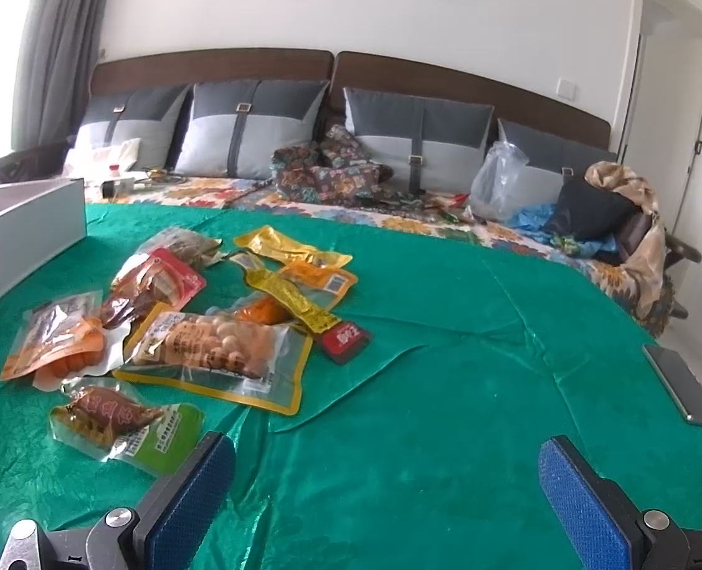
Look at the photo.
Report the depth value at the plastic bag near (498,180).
Looks like 133.9 cm.
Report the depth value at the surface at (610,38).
Looks like 130.0 cm.
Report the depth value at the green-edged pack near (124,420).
Looks like 20.6 cm.
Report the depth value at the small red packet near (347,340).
Looks like 34.5 cm.
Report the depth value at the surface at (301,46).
Looks like 147.1 cm.
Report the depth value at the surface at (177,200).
Looks like 106.4 cm.
